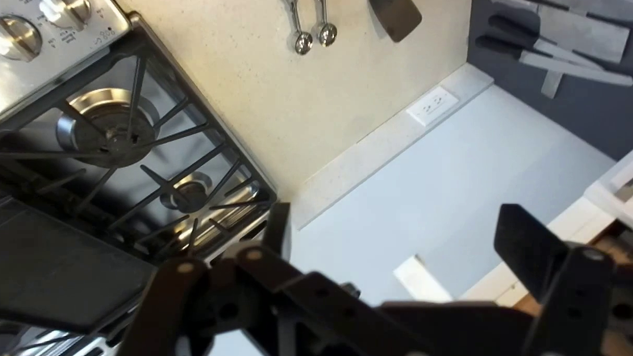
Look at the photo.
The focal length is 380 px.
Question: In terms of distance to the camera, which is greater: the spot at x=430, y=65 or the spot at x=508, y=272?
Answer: The spot at x=430, y=65.

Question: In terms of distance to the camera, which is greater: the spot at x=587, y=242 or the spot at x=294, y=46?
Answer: The spot at x=294, y=46.

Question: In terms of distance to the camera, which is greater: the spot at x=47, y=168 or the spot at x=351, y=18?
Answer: The spot at x=351, y=18.

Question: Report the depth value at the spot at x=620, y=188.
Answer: 534 mm.

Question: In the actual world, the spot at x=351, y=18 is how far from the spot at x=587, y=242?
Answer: 560 mm.

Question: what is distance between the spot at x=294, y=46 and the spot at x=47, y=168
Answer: 452 mm.

